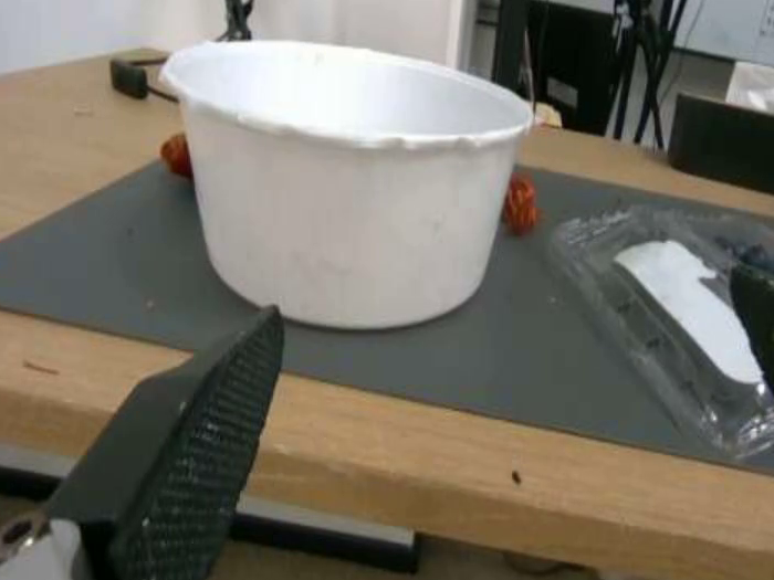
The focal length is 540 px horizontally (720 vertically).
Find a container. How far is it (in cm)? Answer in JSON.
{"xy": [354, 167], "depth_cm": 25.7}
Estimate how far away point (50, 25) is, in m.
0.815
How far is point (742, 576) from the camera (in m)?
0.227
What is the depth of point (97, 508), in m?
0.068
